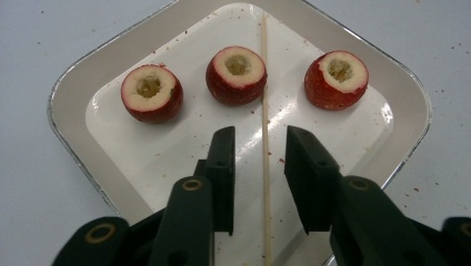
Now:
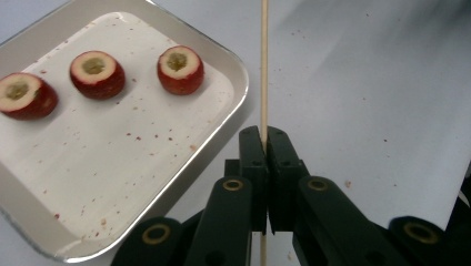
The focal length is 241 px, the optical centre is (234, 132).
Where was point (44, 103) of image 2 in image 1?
[175, 105]
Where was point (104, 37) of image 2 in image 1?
[229, 30]
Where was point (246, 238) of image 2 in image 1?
on the gripper
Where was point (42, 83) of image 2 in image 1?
[176, 80]
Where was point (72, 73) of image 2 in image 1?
[216, 72]
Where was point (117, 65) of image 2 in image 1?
[264, 67]
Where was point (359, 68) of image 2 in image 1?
out of view
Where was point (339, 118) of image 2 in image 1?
out of view
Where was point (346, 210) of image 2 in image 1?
on the gripper
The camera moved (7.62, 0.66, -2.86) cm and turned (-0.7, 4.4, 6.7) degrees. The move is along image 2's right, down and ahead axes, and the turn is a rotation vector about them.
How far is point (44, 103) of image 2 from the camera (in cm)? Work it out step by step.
In image 1: (175, 105)
Lens distortion: small
Corrected for the turn = (175, 105) rotated by (0.7, -4.4, -6.7) degrees = (152, 110)
Shift in x = 152 - 44 = 108 px
Pixels from centre = 152 - 234 = -82 px
Depth = (focal length × move right - pixels from centre × move ahead) / shift = (241 × 7.62 - (-82) × (-2.86)) / 108 = (1836.42 - 234.52) / 108 = 1601.9 / 108 = 14.8 cm
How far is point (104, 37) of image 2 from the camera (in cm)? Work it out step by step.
In image 1: (229, 30)
Lens distortion: small
Corrected for the turn = (229, 30) rotated by (0.7, -4.4, -6.7) degrees = (198, 28)
Shift in x = 198 - 104 = 94 px
Pixels from centre = 198 - 234 = -36 px
Depth = (focal length × move right - pixels from centre × move ahead) / shift = (241 × 7.62 - (-36) × (-2.86)) / 94 = (1836.42 - 102.96) / 94 = 1733.46 / 94 = 18.4 cm
